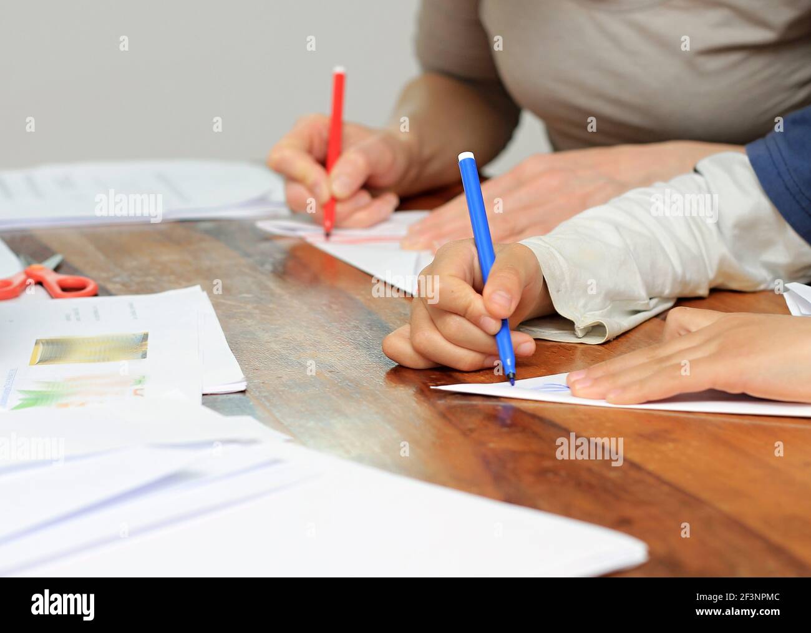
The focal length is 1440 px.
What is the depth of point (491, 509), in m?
0.686
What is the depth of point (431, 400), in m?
0.800
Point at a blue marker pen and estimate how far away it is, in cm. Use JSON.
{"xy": [485, 251], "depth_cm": 83.8}
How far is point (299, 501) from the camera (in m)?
0.693
